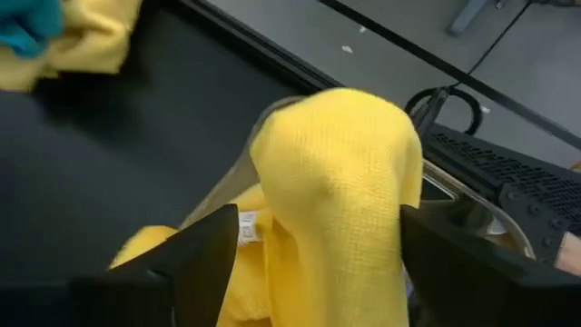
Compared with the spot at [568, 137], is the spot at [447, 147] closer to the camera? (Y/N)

Y

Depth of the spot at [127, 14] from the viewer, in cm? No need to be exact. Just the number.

28

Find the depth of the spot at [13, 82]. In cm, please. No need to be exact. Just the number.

24

